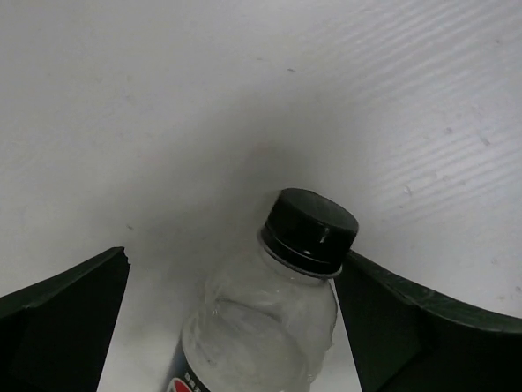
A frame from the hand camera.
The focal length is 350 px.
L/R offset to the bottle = Right by 0.8 cm.
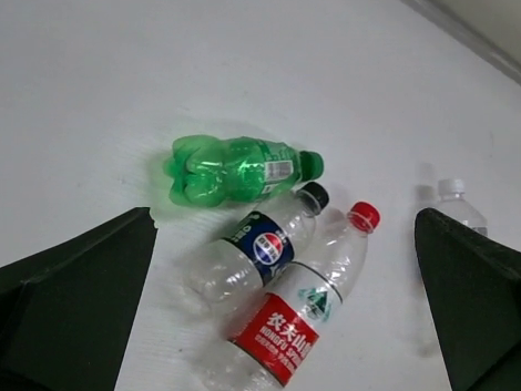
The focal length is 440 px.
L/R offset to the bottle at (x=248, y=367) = Left by 3.6 cm.
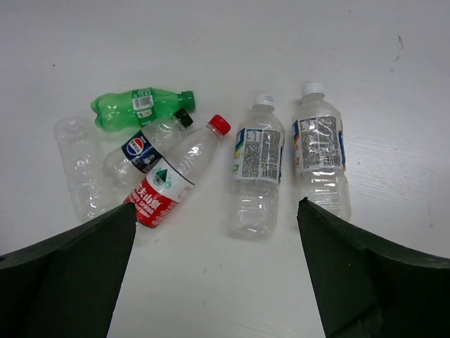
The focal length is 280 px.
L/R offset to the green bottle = Left by 13.4 cm.
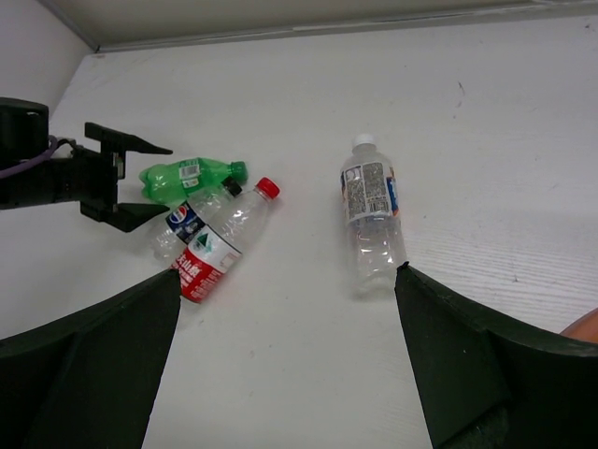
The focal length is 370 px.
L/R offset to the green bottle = Left by 18.4 cm.
